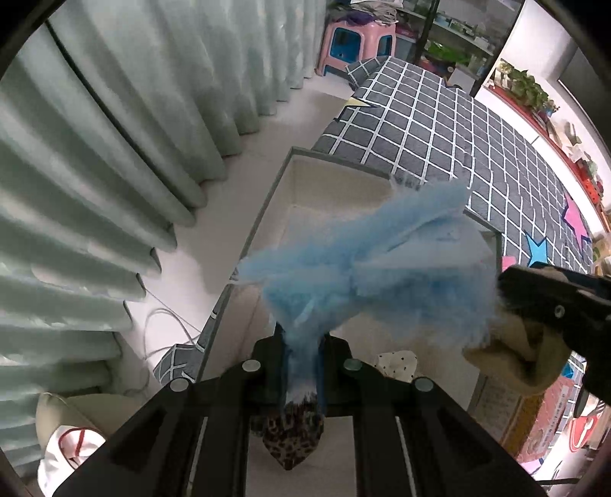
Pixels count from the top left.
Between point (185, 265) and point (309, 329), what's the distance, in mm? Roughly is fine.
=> About 852 mm apart.
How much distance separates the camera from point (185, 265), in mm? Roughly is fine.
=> The depth is 818 mm.
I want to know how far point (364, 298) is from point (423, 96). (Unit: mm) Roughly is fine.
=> Close to 465 mm.
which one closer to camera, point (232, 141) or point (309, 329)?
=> That's point (309, 329).
